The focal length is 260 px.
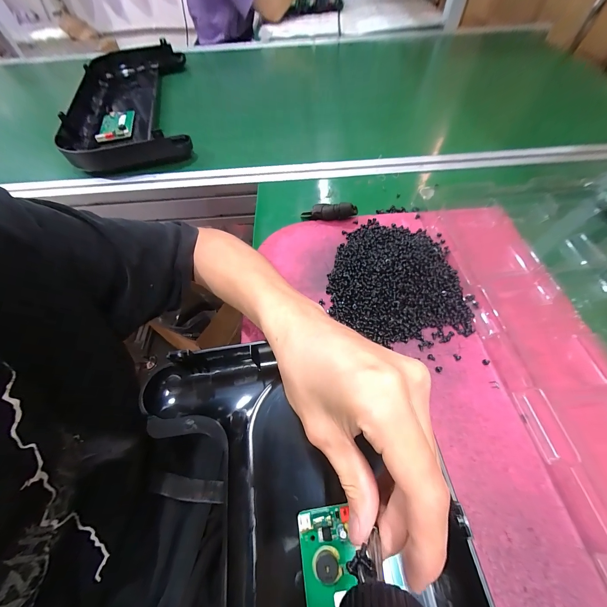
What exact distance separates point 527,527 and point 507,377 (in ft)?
0.34

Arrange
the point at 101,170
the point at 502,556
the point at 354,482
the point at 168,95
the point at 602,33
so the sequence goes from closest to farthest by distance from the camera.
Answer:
the point at 354,482 → the point at 502,556 → the point at 101,170 → the point at 168,95 → the point at 602,33

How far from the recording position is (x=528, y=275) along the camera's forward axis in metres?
0.28

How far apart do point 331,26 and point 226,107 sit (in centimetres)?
43.8

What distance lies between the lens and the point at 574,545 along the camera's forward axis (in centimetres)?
17.1

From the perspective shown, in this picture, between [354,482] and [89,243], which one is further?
[89,243]

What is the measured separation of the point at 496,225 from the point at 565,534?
0.30 metres

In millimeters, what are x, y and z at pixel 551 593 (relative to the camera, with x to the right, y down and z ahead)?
(153, 179, 160)

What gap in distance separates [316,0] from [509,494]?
132.6 cm

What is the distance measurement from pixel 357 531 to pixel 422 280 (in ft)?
0.69

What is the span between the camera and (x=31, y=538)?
0.19 m

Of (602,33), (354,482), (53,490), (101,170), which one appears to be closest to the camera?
(354,482)

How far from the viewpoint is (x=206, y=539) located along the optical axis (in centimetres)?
30.2

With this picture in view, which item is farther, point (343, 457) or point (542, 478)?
point (542, 478)

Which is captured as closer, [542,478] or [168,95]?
[542,478]

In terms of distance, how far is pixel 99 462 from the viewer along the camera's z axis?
0.27 metres

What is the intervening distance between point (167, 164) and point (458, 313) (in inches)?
19.22

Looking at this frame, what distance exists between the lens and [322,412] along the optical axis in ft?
0.44

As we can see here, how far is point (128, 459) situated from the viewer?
285 millimetres

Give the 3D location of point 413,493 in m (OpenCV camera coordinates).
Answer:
(0.042, 0.073, 0.099)

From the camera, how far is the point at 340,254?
30.1 cm

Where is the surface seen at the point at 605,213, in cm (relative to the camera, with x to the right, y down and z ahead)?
(36.9, -11.0, 31.6)

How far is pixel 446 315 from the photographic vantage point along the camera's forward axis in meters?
0.26
